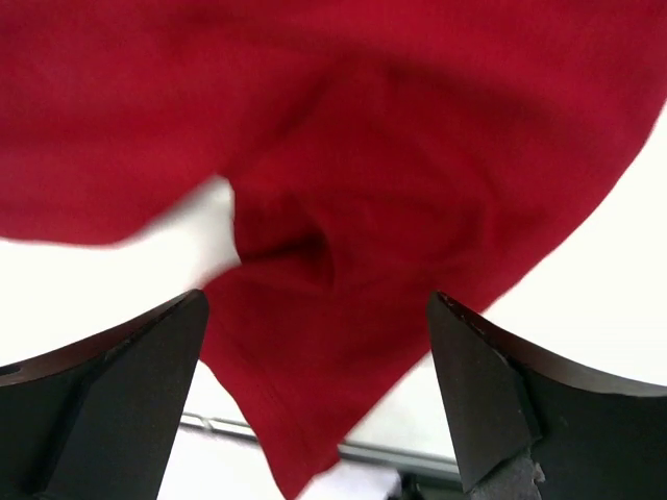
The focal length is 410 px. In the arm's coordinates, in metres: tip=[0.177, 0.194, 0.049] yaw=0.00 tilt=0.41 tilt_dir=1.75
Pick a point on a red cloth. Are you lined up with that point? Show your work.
Red cloth: at (411, 148)
Going straight down, the gripper lands at: (325, 258)
Error right in the picture ≈ 0.033 m
Error up in the picture ≈ 0.049 m
Picture right, in the arm's axes = (cos(yaw), sin(yaw)) = (cos(0.00), sin(0.00)) = (1.000, 0.000)
Picture up, in the arm's axes = (-sin(yaw), cos(yaw)) = (0.000, 1.000)
Move = error right * picture right + error up * picture up = 0.033 * (1.000, 0.000) + 0.049 * (0.000, 1.000) = (0.033, 0.049) m
Goal = tip + move = (0.177, 0.194) + (0.033, 0.049) = (0.210, 0.243) m
Length of the move = sqrt(0.033^2 + 0.049^2) = 0.059 m
Lined up (within 0.02 m)? 0.059 >= 0.02, so no
